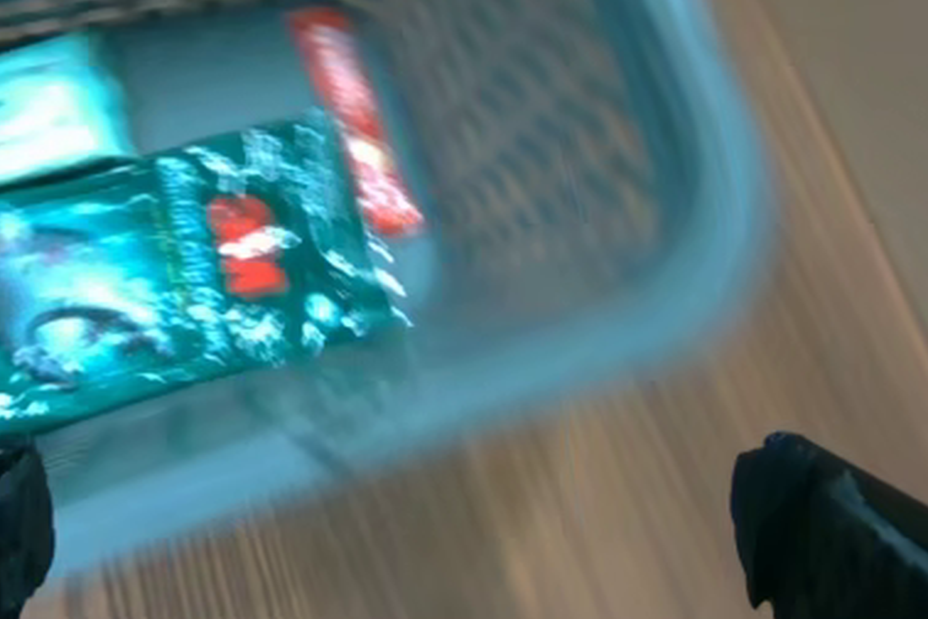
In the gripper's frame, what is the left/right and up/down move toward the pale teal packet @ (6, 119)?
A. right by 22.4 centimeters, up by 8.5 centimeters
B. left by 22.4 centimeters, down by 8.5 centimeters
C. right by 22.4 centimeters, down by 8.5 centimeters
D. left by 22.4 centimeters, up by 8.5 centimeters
B.
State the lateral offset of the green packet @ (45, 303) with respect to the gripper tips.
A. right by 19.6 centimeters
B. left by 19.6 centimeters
B.
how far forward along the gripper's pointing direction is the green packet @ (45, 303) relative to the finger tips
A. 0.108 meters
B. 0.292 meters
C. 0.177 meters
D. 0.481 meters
B.
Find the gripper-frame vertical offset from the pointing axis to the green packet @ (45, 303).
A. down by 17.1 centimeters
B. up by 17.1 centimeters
A.
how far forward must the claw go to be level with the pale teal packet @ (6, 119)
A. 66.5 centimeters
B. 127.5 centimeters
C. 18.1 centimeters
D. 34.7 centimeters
D.
